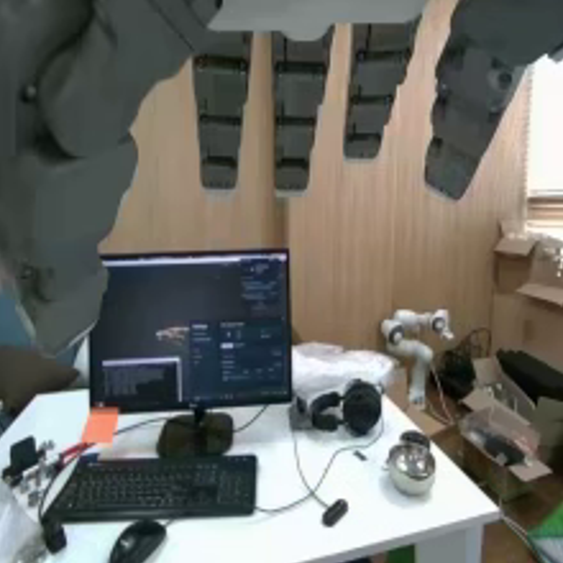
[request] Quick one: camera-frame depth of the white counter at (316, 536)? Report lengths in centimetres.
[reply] 70.4 cm, roughly.
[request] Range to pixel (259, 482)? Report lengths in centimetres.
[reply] 84.2 cm.
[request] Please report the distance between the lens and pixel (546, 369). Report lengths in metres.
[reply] Somewhere near 2.196 m.
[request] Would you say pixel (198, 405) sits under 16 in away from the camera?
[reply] no
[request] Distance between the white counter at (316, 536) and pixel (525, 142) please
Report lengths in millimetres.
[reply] Straight line: 3463 mm.
